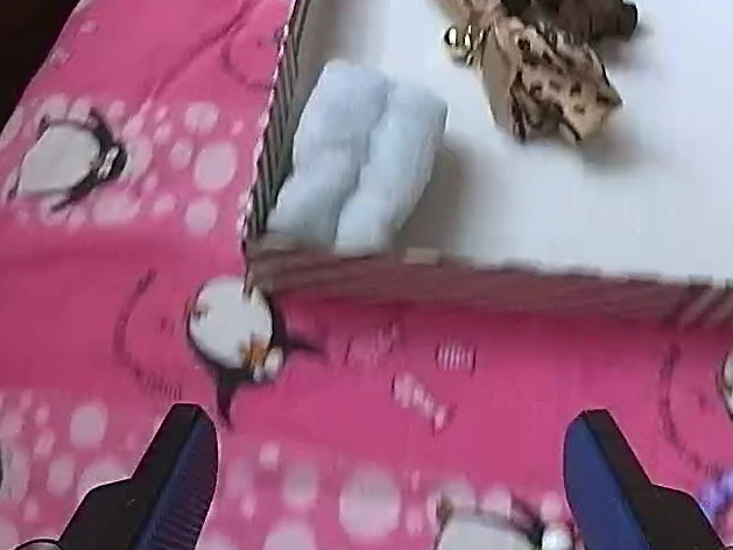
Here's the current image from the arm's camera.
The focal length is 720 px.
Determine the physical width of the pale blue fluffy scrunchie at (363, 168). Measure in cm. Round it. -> 5 cm
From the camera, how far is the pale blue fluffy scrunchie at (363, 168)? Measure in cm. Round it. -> 23 cm
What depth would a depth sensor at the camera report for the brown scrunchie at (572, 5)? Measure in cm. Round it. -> 30 cm
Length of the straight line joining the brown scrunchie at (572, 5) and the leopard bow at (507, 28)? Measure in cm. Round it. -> 4 cm
